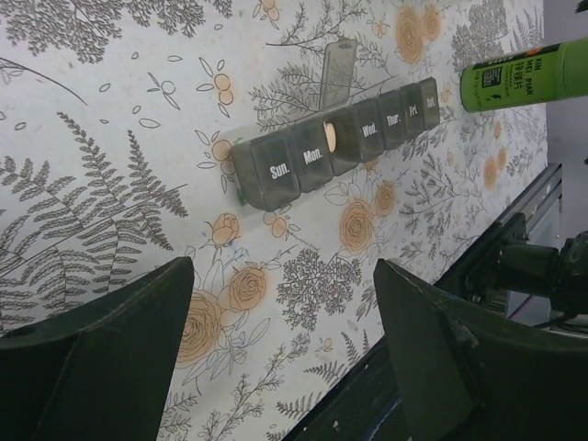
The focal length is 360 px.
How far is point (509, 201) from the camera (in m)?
0.492
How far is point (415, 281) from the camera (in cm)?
11.4
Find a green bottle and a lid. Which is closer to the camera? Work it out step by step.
Green bottle: at (552, 73), depth: about 31.1 cm
Lid: at (337, 64), depth: about 20.7 cm
Depths: 20.7 < 31.1
Closer to the camera: lid
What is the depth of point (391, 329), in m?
0.129
